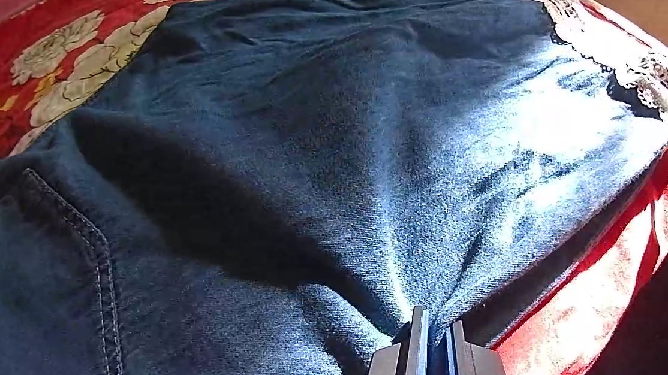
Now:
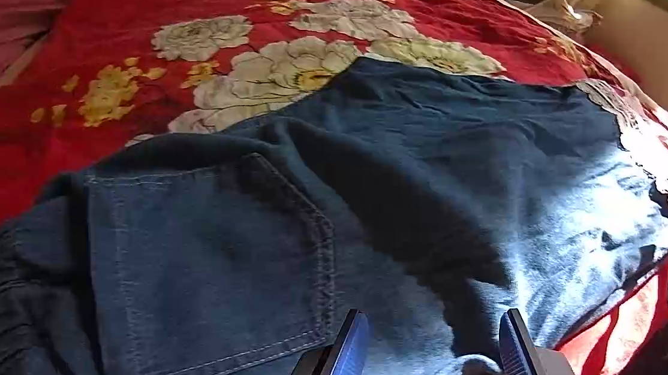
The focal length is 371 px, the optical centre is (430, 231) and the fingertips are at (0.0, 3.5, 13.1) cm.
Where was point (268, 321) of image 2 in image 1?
out of view
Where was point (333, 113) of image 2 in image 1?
[139, 84]
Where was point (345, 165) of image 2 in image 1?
[127, 150]
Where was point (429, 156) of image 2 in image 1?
[245, 109]
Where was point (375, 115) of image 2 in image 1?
[191, 70]
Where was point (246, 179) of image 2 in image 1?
[26, 204]
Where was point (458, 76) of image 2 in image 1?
out of view
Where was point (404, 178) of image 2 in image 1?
[191, 152]
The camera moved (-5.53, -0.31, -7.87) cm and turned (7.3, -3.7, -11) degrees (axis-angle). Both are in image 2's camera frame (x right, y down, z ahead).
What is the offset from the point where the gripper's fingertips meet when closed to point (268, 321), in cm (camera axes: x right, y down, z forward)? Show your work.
In image 1: out of view, so can't triangulate
Depth ~ 14.5 cm
Right of the camera ~ -6.9 cm
Down from the camera ~ 3.9 cm
Offset = (right, down, depth) - fingertips = (-6.9, 3.9, 14.5) - (0.0, 3.5, 13.1) = (-6.9, 0.4, 1.4) cm
Would closing now pinch that exact spot? no
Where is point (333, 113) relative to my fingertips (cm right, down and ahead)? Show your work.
In image 1: (139, 84)
Lens distortion: too large to triangulate
Depth ~ 22.1 cm
Right of the camera ~ -6.2 cm
Down from the camera ~ -7.5 cm
Offset = (right, down, depth) - fingertips = (-6.2, -7.5, 22.1) - (0.0, 3.5, 13.1) = (-6.2, -11.0, 9.0) cm
Would closing now pinch that exact spot? no
